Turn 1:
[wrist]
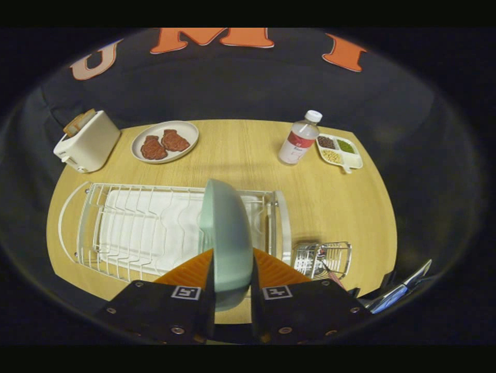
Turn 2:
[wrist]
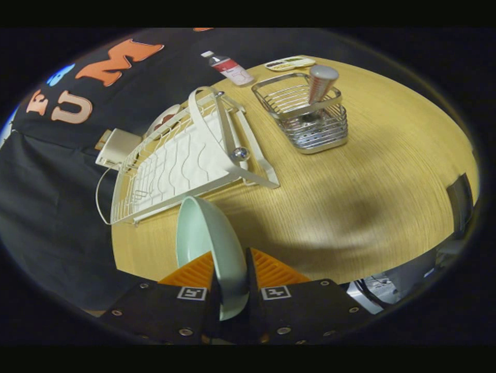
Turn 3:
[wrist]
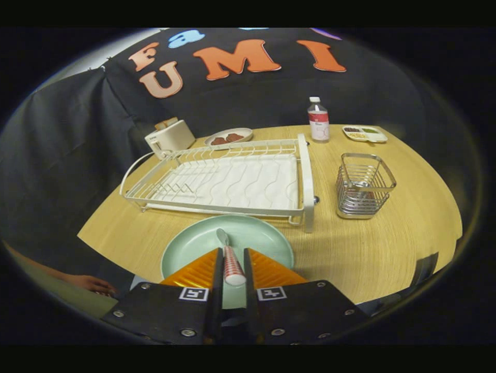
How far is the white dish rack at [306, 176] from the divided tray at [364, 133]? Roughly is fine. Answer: 47 cm
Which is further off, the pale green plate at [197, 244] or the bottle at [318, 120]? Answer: the bottle
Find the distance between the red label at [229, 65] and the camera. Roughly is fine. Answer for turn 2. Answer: 30 cm
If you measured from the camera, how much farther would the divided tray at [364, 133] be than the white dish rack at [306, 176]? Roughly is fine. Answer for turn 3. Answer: 26 cm
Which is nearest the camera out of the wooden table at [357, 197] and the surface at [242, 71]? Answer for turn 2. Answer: the wooden table at [357, 197]
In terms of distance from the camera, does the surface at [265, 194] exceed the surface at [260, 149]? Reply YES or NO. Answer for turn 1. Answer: NO
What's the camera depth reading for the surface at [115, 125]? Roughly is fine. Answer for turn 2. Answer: 58 cm
